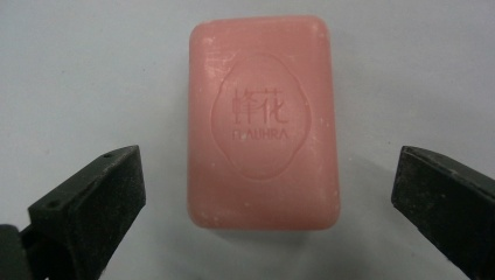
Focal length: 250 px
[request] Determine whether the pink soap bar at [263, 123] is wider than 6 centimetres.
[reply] no
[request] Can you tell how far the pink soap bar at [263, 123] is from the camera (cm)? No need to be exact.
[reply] 8
